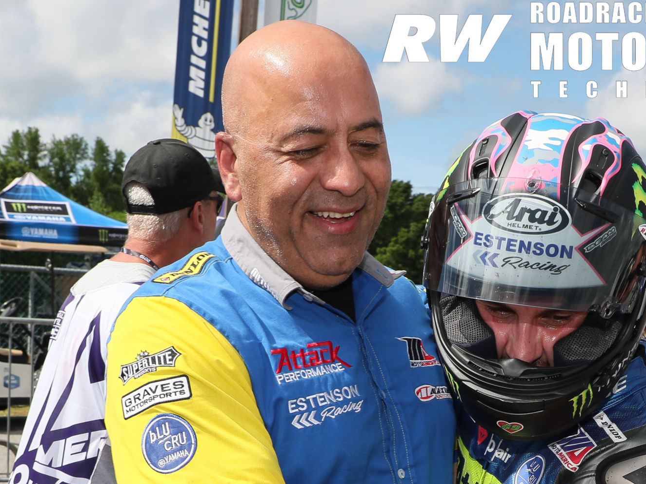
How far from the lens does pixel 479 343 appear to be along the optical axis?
2.07 metres

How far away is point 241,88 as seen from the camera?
195 cm

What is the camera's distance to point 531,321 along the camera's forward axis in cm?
202

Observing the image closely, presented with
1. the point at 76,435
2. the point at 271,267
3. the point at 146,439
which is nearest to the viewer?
the point at 146,439

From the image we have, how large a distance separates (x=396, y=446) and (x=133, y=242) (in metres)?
1.93

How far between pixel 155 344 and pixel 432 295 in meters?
0.86

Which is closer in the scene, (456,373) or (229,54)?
(456,373)

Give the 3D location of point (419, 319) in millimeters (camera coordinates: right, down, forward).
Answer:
(281, 226, 2216)

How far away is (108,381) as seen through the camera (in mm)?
1751

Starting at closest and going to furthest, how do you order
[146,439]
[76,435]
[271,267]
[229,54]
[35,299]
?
[146,439]
[271,267]
[76,435]
[229,54]
[35,299]

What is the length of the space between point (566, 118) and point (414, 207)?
1801 inches

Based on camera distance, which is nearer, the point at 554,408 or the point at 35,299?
the point at 554,408

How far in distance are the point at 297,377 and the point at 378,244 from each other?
46.2m

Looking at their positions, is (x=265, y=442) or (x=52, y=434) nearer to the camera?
(x=265, y=442)

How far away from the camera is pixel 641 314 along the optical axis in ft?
6.87

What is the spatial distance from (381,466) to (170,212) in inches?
75.4

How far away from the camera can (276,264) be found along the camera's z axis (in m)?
1.96

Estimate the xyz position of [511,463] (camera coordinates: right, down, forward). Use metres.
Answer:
(0.49, 0.58, 2.01)

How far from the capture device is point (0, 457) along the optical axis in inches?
306

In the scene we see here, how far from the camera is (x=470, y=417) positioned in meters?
2.06

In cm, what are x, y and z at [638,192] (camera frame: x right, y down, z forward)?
(85, -13, 205)

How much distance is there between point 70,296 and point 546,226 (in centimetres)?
188

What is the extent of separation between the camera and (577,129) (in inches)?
84.9
